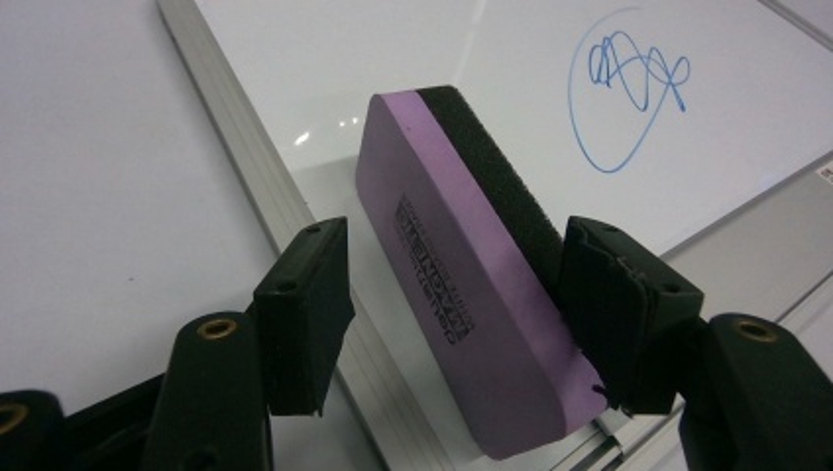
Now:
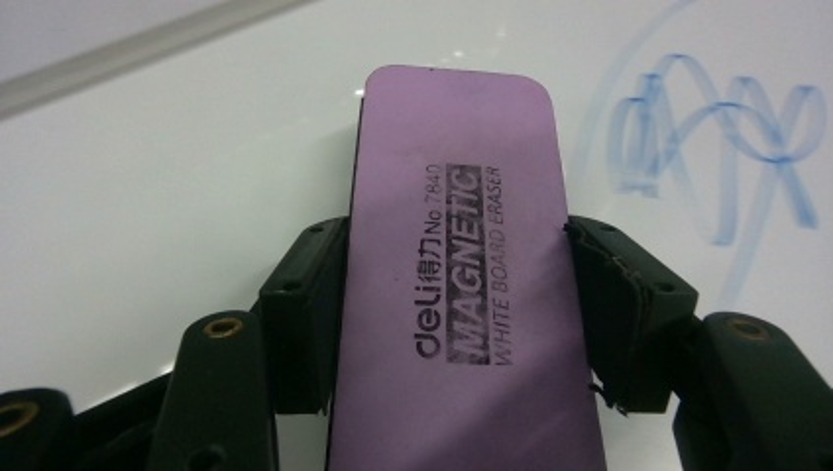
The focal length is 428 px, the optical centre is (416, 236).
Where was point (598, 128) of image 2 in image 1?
[581, 56]
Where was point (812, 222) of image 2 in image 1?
[686, 113]
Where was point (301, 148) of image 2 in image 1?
[419, 34]
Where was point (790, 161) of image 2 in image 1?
[676, 87]
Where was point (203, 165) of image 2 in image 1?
[361, 32]
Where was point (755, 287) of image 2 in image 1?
[659, 132]
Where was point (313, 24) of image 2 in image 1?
out of view
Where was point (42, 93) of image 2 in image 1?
out of view
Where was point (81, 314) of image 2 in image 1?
[303, 86]
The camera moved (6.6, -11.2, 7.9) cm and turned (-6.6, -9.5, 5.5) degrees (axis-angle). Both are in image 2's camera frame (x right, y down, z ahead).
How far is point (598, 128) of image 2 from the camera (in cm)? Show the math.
Same point in image 1: (581, 56)
Lens distortion: small
Corrected for the turn = (581, 56) rotated by (6.6, 9.5, -5.5) degrees = (659, -45)
Disparity in y = -45 - 128 = -173 px
Pixels from centre = -45 - 236 = -281 px
Depth = (focal length × move down - pixels from centre × move ahead) / disparity = (428 × (-11.2) - (-281) × 7.9) / (-173) = (-4793.6 - (-2219.9)) / (-173) = -2573.7 / (-173) = 14.9 cm
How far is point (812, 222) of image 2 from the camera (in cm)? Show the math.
Same point in image 1: (686, 113)
Lens distortion: small
Corrected for the turn = (686, 113) rotated by (6.6, 9.5, -5.5) degrees = (796, 2)
Disparity in y = 2 - 222 = -220 px
Pixels from centre = 2 - 236 = -234 px
Depth = (focal length × move down - pixels from centre × move ahead) / disparity = (428 × (-11.2) - (-234) × 7.9) / (-220) = (-4793.6 - (-1848.6)) / (-220) = -2945 / (-220) = 13.4 cm
